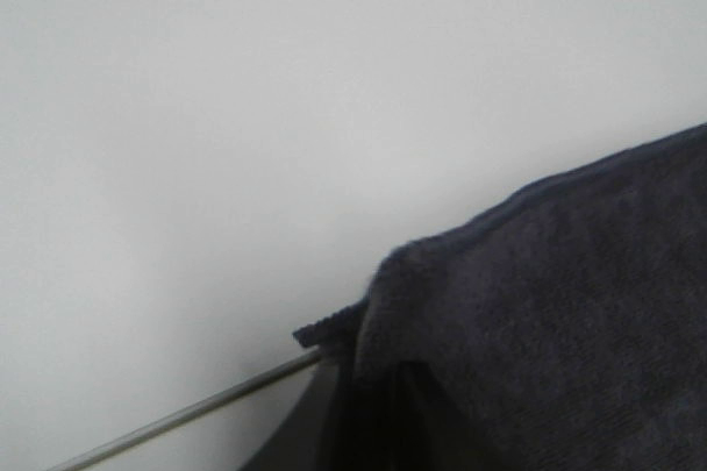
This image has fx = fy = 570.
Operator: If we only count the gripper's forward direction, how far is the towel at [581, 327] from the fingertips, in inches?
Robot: 2.4
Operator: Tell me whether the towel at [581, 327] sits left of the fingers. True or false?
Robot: false
